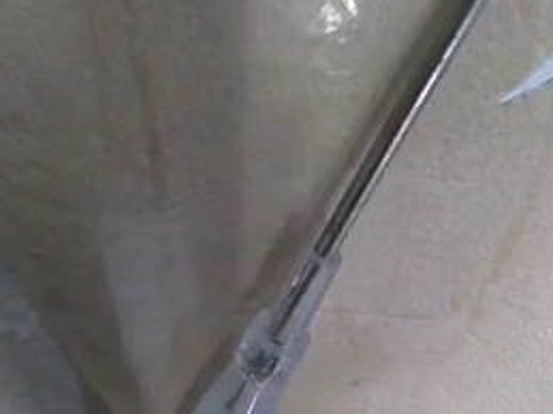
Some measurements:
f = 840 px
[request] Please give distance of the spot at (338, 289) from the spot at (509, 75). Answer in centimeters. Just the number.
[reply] 3.7
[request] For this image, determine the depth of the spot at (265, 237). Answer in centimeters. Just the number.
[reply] 10.8
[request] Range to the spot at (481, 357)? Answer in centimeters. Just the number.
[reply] 13.4
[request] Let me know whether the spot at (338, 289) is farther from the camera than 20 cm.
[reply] No.
